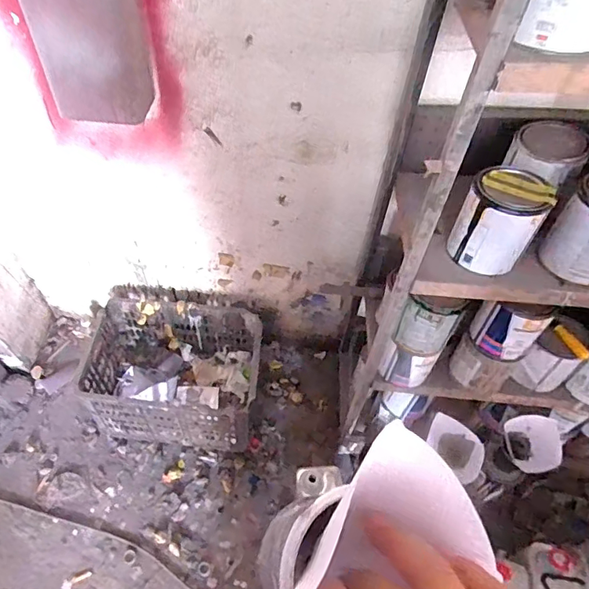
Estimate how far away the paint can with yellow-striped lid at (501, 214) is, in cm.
69.0
